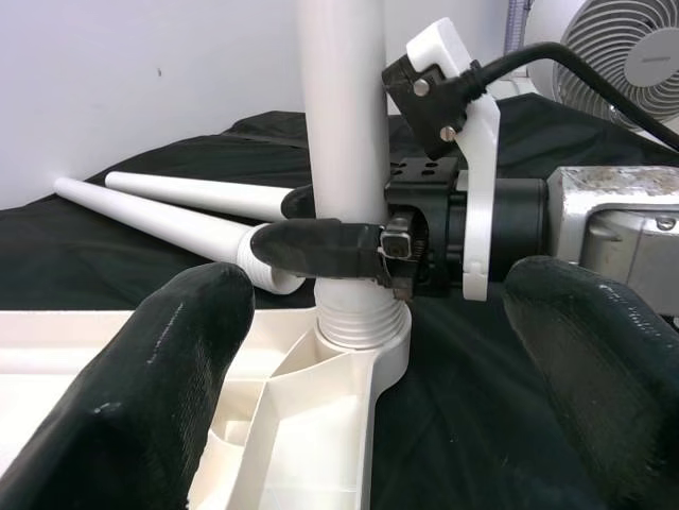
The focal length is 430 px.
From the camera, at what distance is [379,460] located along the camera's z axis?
20.2cm

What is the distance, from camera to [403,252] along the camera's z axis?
16.9 cm

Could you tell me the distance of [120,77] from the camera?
500 millimetres

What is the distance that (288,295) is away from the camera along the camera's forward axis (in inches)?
11.78

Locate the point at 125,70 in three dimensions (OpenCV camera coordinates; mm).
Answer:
(-253, -212, 503)

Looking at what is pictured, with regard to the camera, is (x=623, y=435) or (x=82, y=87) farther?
(x=82, y=87)

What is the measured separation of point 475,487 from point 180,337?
0.564 feet

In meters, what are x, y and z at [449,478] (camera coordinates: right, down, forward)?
(0.048, 0.101, 0.192)

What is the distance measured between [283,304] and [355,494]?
0.471 ft

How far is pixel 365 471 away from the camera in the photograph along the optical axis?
0.18 meters

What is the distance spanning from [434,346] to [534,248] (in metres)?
0.11

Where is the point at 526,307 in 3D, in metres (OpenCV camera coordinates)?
(0.040, 0.012, 0.092)

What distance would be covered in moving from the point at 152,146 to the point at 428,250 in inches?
18.99

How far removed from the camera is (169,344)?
0.212ft

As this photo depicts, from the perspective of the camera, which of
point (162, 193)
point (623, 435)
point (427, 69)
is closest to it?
point (623, 435)

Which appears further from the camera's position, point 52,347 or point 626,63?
point 626,63

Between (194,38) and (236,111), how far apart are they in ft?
0.36

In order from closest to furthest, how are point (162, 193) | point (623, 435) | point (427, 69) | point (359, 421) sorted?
point (623, 435), point (427, 69), point (359, 421), point (162, 193)

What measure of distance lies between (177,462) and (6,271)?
377mm

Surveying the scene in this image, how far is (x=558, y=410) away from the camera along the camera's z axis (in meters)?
0.08

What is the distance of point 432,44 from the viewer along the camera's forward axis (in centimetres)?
14.7

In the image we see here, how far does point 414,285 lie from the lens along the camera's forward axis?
18.0 cm

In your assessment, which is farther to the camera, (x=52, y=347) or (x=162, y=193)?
(x=162, y=193)
